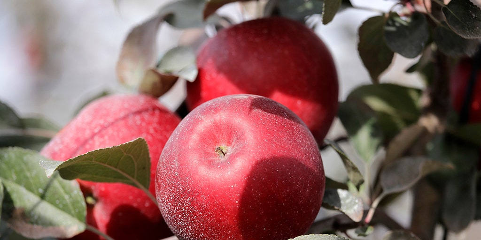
- the dark green leaf near (107, 165) depth (from camera): 30.4 centimeters
- the red apple near (269, 69) camera depth: 33.7 centimeters
- the red apple near (269, 69) longest dimension: 7.7 centimeters
